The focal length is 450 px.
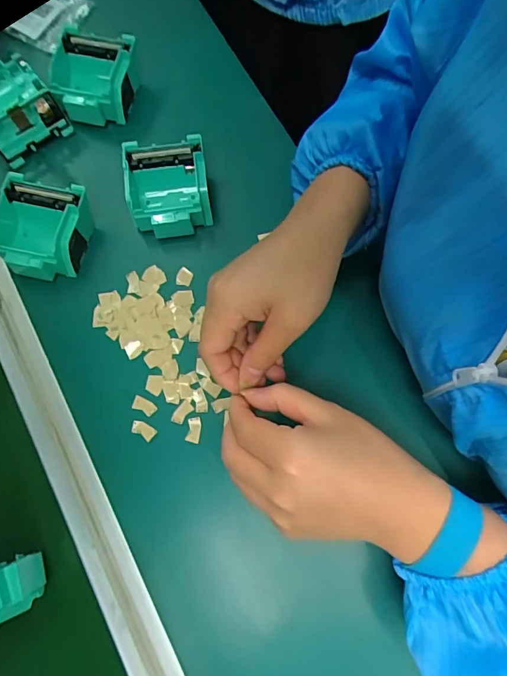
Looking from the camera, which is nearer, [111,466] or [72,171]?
[111,466]

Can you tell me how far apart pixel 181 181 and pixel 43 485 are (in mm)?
291

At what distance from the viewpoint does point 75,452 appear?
37.5 cm

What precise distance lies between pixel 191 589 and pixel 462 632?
20.3 cm

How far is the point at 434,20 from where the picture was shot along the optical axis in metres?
0.240

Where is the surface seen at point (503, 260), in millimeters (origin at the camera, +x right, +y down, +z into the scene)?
(127, -39, 227)

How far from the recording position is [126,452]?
376 mm

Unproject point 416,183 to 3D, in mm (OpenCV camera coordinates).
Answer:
(96, -91, 266)

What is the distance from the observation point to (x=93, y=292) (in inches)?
16.15

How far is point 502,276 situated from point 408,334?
86 mm

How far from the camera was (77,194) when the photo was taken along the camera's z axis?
1.280 feet

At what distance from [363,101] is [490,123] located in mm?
129

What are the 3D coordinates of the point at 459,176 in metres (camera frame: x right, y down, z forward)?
(0.110, -0.086, 0.239)

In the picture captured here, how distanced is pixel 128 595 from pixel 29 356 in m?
0.214

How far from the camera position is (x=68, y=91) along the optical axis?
1.379ft

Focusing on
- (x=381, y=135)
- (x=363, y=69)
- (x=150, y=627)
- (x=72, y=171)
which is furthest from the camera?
(x=72, y=171)

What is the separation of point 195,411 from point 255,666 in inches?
8.01

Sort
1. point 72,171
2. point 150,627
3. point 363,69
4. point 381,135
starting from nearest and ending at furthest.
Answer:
point 381,135, point 150,627, point 363,69, point 72,171

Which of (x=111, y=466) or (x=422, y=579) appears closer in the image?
(x=422, y=579)

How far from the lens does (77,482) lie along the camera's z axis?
1.212ft

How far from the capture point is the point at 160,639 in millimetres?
347

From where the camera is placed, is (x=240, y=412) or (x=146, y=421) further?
(x=146, y=421)

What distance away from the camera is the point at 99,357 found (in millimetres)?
395
